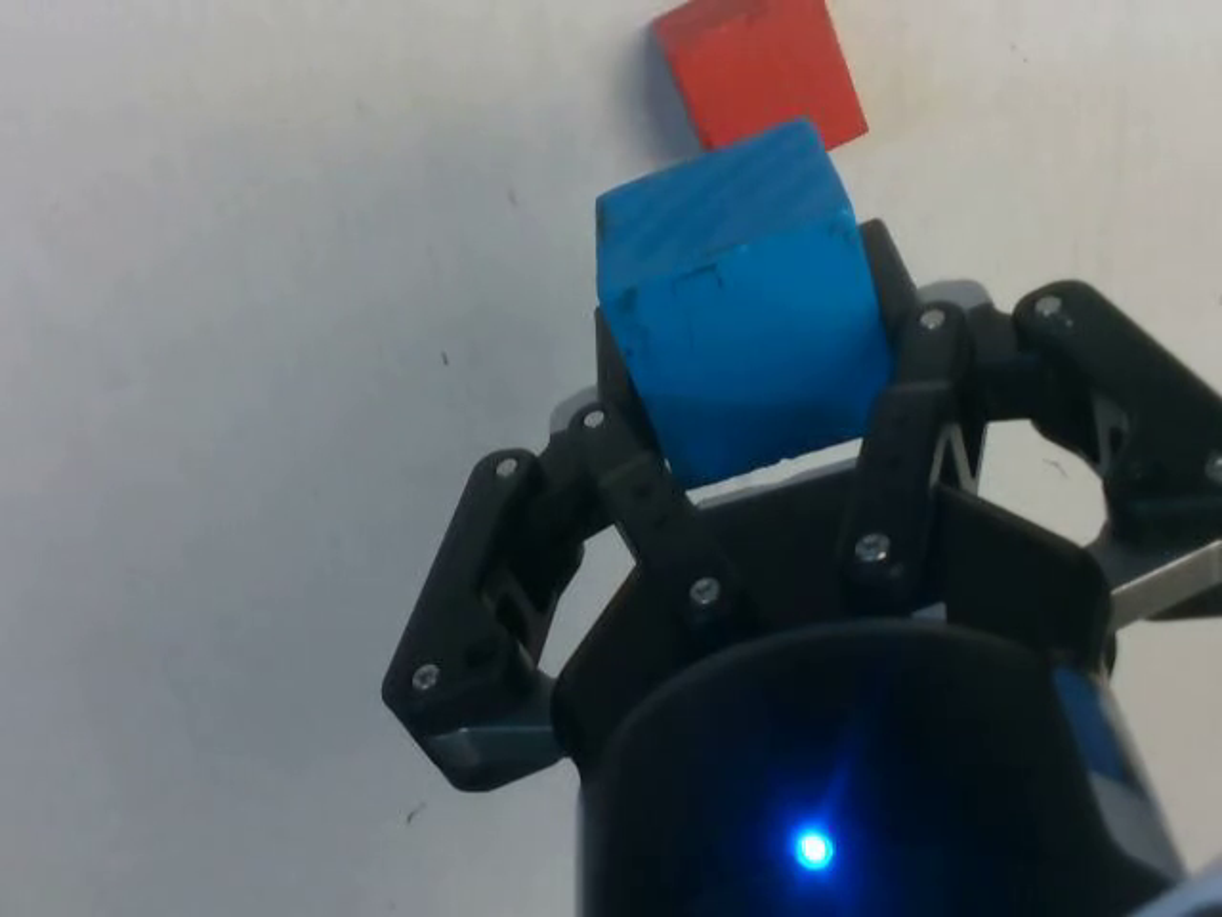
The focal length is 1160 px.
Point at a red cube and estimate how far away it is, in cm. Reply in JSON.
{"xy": [755, 69], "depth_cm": 35.5}
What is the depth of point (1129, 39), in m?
0.401
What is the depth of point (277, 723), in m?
0.541
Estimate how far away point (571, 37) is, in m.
0.392
